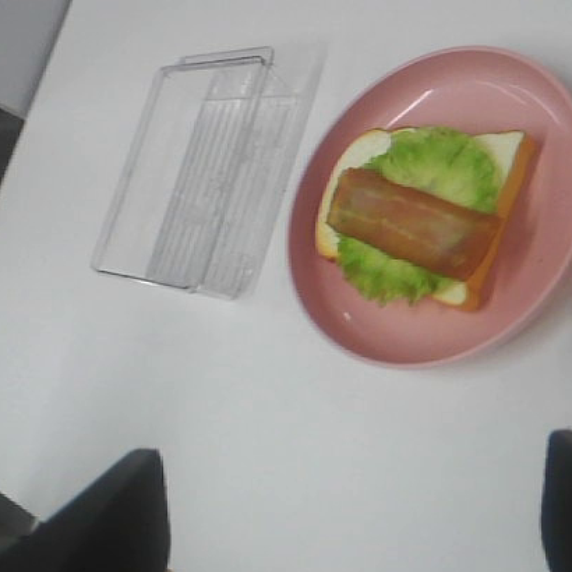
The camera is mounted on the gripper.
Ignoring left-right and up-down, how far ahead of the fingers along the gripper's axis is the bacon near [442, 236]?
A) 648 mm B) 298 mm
B)
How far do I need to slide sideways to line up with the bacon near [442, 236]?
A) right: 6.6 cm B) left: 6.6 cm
A)
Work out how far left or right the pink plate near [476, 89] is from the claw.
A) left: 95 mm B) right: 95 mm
B)
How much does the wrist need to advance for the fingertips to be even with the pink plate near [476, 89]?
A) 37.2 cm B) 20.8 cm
A)
